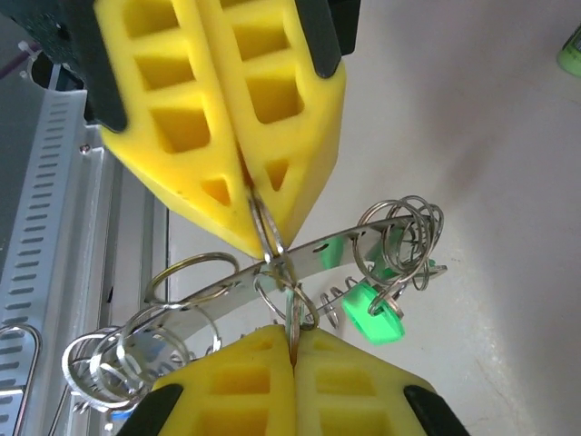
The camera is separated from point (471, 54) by 392 mm.
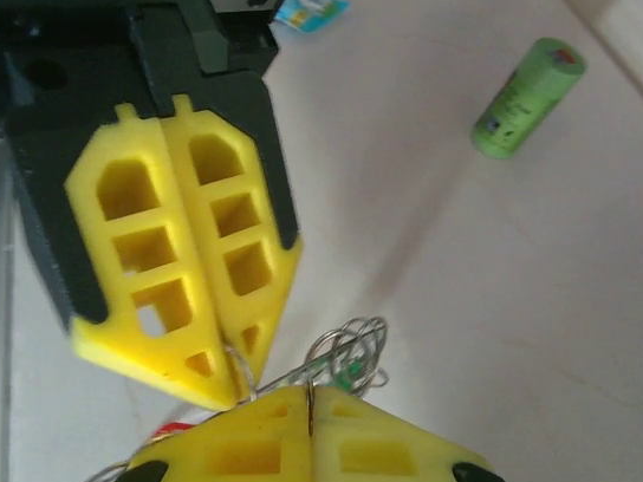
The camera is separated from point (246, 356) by 100 mm.
